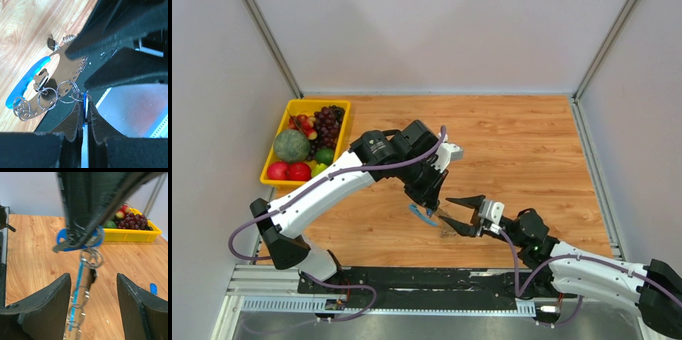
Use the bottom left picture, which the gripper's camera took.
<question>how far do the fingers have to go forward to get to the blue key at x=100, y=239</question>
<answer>1.6 cm.</answer>
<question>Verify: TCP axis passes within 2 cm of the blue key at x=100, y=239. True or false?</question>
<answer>false</answer>
